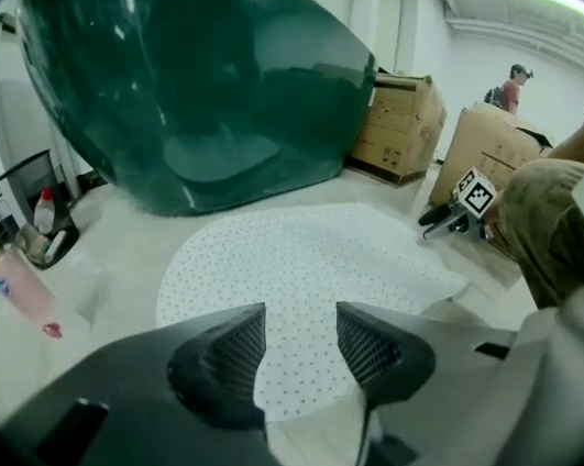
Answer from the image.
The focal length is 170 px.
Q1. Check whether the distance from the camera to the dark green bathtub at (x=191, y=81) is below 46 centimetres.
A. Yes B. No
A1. A.

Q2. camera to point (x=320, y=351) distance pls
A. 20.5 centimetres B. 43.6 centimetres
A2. A.

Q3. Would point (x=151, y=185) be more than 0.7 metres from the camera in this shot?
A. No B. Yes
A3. A.

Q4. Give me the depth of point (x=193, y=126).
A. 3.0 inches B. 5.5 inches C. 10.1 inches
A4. C.

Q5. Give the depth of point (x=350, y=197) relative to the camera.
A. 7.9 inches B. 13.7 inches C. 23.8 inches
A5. C.

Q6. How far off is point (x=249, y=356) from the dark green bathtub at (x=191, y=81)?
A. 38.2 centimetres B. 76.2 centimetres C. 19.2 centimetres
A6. A.

